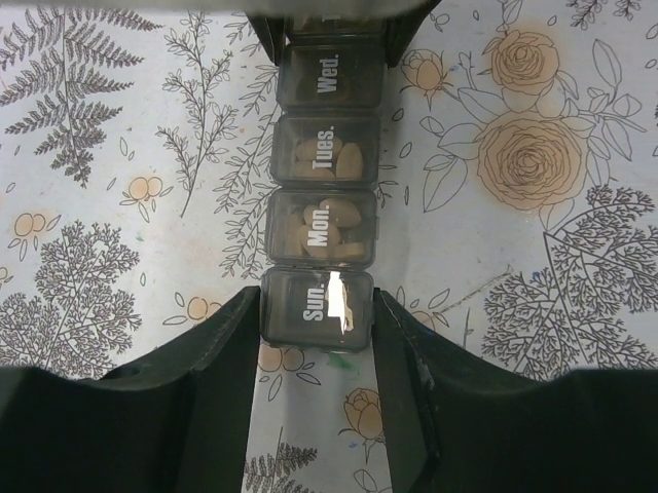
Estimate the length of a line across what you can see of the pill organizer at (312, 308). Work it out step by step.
Real size ≈ 2.6 cm
Opposite edges: (314, 346), (319, 270)
Size in the image = √((319 - 314)² + (346 - 270)²) = 76 px
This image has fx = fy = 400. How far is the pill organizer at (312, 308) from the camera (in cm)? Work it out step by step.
Distance from the camera = focal length · real size / size in the image = 400 · 2.6 / 76 = 13.7 cm
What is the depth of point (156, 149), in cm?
18.0
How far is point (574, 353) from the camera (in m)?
0.146
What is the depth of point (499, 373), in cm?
7.4
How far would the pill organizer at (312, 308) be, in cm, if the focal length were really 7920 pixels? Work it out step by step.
Distance from the camera = focal length · real size / size in the image = 7920 · 2.6 / 76 = 270.9 cm
